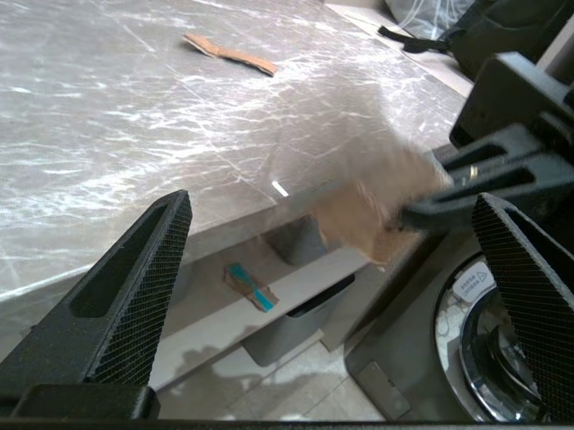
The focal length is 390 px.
Depth-wise, the point at (282, 362) or the point at (171, 37): which comes first? point at (171, 37)
Does the point at (26, 255) appear deeper in the image than the point at (133, 192)? Yes or no? No.
Am I right that the point at (39, 122) is closer to the camera than the point at (314, 378), or not? Yes or no? Yes.
Please report the distance between the lens and the point at (147, 182). Answer in inches. Leave out the unit. 13.4
I need the actual distance from the point at (26, 255) to the point at (171, 37), not the on-screen one. Answer in inches. Leave out the unit. 17.4
